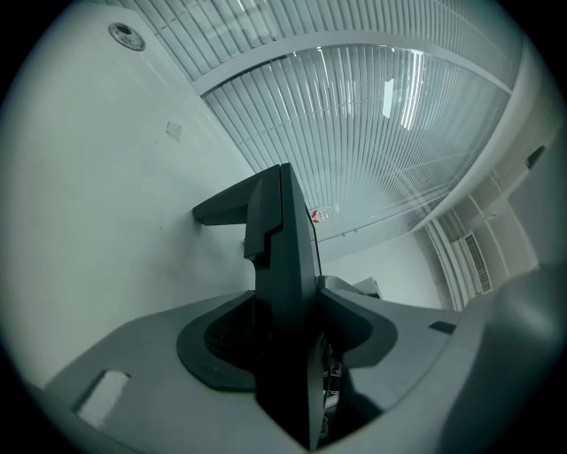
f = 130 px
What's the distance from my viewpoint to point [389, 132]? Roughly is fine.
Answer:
Looks like 34 cm.
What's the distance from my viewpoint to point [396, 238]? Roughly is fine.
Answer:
Looks like 172 cm.
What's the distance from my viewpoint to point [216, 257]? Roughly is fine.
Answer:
Looks like 16 cm.
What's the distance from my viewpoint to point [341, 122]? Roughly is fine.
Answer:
Looks like 31 cm.
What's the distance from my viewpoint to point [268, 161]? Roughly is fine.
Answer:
Looks like 40 cm.
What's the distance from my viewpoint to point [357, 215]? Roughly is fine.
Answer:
Looks like 83 cm.
